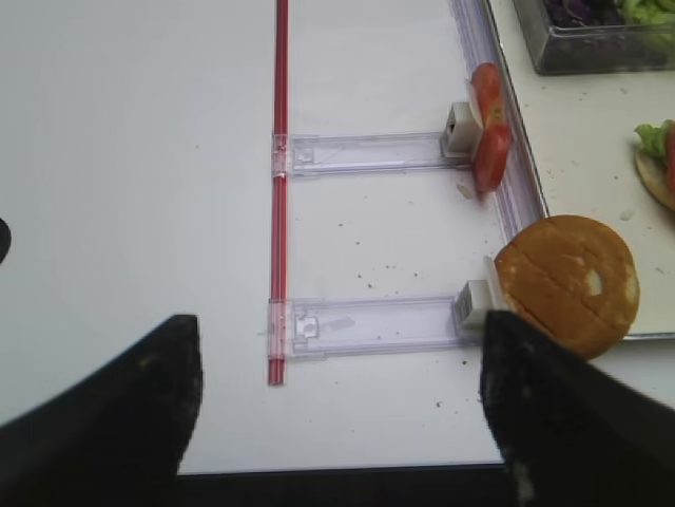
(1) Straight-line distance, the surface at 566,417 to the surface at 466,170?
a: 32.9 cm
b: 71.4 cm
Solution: a
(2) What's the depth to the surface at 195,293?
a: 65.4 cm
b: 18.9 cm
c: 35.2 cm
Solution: c
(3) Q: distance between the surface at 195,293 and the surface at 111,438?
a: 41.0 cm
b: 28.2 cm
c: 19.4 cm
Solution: b
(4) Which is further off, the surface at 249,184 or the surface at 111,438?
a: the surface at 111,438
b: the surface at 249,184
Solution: b
